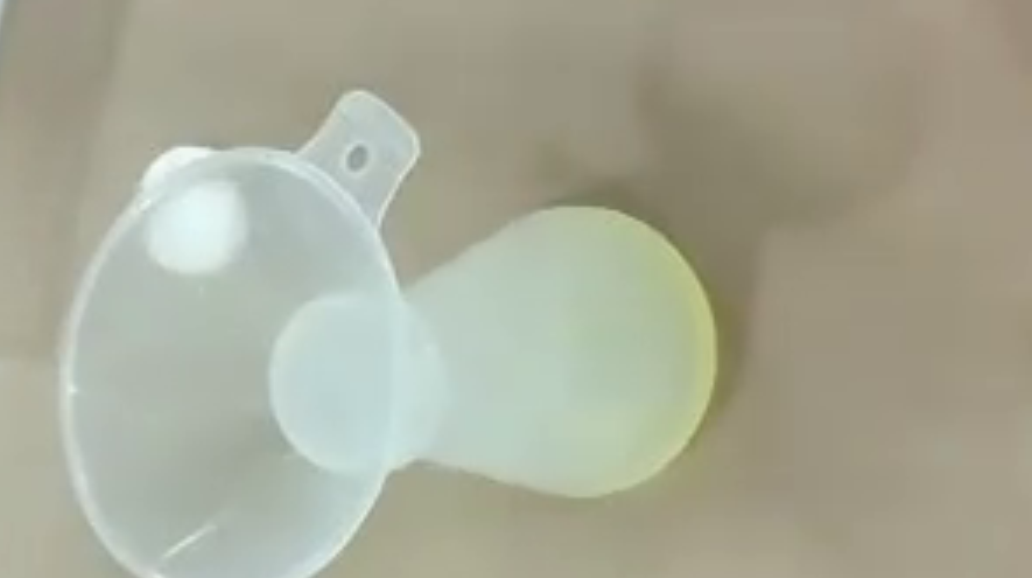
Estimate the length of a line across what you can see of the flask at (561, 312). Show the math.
Physical span ~ 10.2 cm
Opposite edges: (551, 208), (581, 497)
Apparent span = sqrt((581 - 551)**2 + (497 - 208)**2) = 291 px
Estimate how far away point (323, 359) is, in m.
0.323
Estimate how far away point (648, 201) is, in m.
0.447
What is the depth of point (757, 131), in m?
0.424
